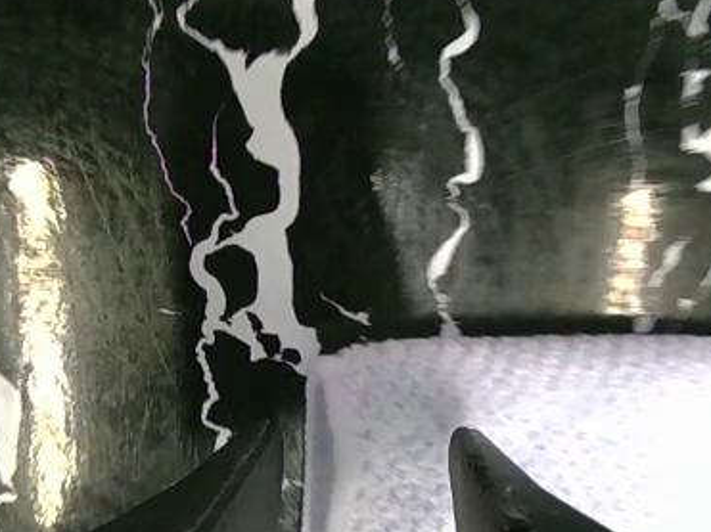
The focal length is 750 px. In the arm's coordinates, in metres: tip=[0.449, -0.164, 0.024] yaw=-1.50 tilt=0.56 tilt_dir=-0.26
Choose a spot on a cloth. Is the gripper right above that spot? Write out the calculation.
Cloth: at (706, 446)
Going straight down, the gripper lands at: (354, 420)
Offset right in the image ≈ 0.083 m
Offset up in the image ≈ -0.011 m
Image right, in the arm's axes = (cos(yaw), sin(yaw)) = (cos(-1.50), sin(-1.50)) = (0.071, -0.997)
Image up, in the arm's axes = (-sin(yaw), cos(yaw)) = (0.997, 0.071)
Move = offset right × image right + offset up × image up = 0.083 × (0.071, -0.997) + (-0.011) × (0.997, 0.071) = (-0.005, -0.084) m
New position = tip + move = (0.449, -0.164) + (-0.005, -0.084) = (0.444, -0.248) m
Distance to move = √((-0.005)² + (-0.084)²) = 0.084 m
Lined up (within 0.02 m)? 0.084 ≥ 0.02, so no
